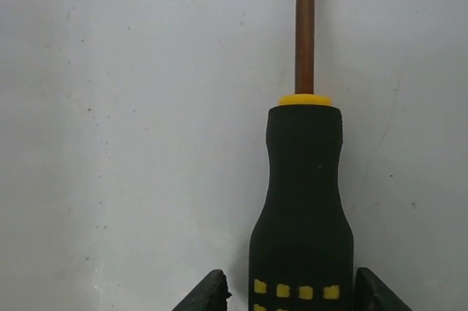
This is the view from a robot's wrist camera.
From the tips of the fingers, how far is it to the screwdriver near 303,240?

Around 1 inch

